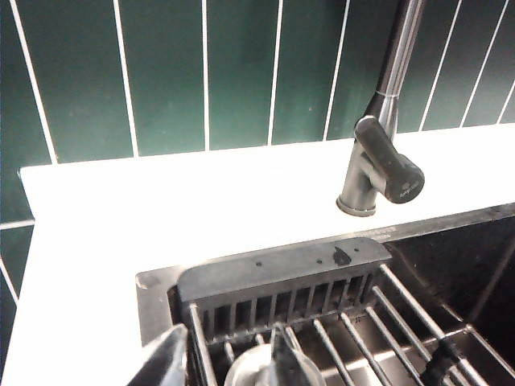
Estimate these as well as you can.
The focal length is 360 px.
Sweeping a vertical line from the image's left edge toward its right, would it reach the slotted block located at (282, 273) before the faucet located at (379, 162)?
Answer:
yes
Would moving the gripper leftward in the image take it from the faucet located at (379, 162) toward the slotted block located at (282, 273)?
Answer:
yes
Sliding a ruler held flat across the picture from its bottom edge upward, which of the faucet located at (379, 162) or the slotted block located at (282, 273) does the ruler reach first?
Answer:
the slotted block
